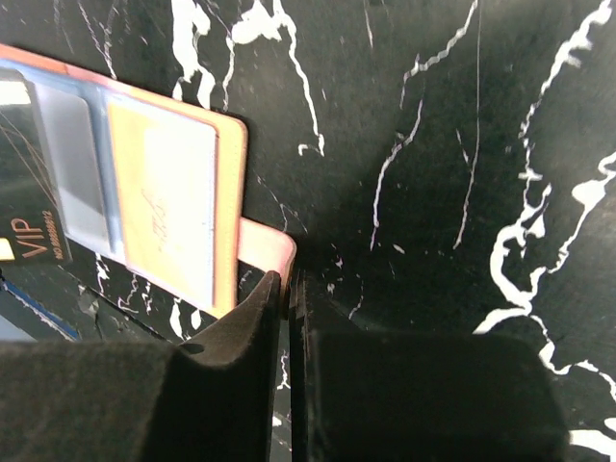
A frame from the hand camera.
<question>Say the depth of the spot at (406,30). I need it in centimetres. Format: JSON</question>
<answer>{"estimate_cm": 10.5}</answer>
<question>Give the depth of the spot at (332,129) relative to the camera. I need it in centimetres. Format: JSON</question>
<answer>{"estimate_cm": 12.7}</answer>
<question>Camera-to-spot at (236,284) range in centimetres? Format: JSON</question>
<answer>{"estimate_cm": 17.9}</answer>
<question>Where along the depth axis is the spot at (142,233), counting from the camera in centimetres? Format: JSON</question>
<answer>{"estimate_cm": 18.9}</answer>
